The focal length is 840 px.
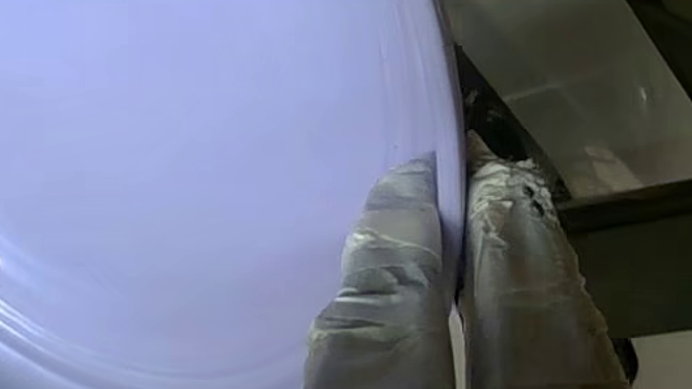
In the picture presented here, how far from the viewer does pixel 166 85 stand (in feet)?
0.617

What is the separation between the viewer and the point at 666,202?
28.5 centimetres

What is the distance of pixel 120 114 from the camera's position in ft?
0.655

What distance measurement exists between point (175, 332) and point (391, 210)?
0.106 m

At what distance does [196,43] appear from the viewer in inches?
6.99

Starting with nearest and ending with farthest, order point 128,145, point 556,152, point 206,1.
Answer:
point 206,1 < point 128,145 < point 556,152

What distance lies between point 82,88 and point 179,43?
3.4cm

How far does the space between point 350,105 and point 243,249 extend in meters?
0.053

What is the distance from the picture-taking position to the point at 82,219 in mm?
219

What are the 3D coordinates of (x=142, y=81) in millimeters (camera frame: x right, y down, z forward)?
(-45, -25, 191)

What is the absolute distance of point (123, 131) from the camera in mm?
201

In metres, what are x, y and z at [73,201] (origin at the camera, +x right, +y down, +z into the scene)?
(-0.069, 0.002, 0.219)

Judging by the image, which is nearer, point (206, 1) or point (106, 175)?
point (206, 1)

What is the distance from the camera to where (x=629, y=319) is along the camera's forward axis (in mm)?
303

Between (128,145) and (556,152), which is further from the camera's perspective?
(556,152)

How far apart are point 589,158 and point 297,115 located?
36.9 centimetres

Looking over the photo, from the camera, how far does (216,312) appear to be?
0.669 ft
